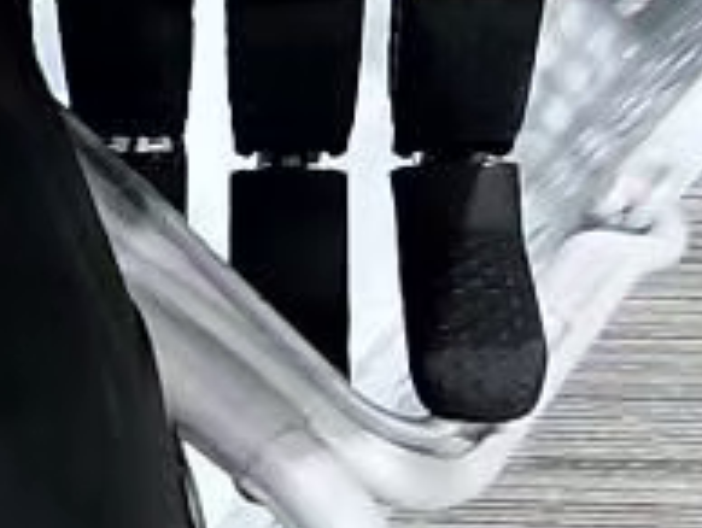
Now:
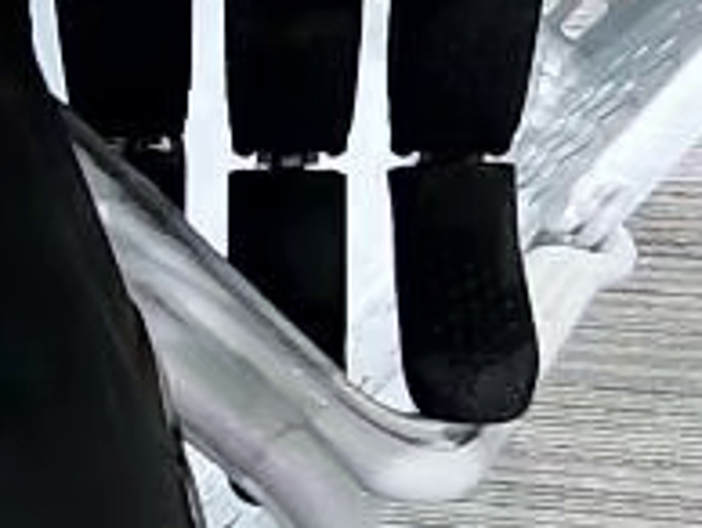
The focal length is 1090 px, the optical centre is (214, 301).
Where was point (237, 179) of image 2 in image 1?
on the gripper
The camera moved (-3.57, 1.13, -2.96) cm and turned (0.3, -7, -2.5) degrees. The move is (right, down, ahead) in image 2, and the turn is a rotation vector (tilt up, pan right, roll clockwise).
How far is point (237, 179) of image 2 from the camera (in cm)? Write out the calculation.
Same point in image 1: it moves with the camera, so can't triangulate
Depth ≈ 15.1 cm
